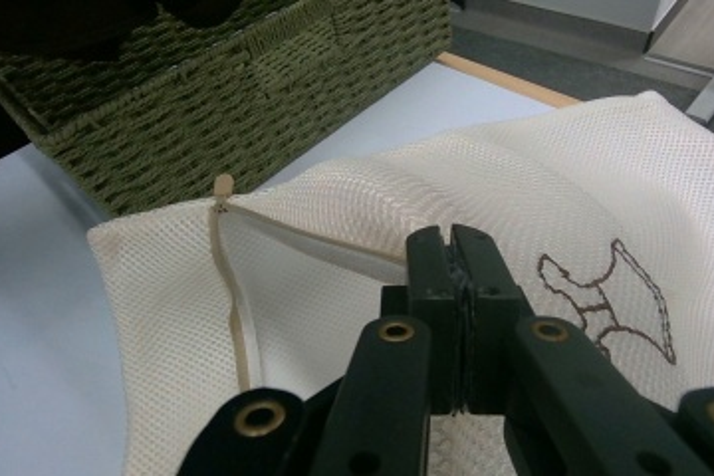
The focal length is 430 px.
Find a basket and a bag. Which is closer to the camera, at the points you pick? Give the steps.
Basket: at (217, 100), depth ~ 31.8 cm
Bag: at (663, 238), depth ~ 28.2 cm
Comparison: 28.2 < 31.8
Answer: bag
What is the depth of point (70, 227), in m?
0.378
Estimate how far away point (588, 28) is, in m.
1.561
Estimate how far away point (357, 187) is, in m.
0.171
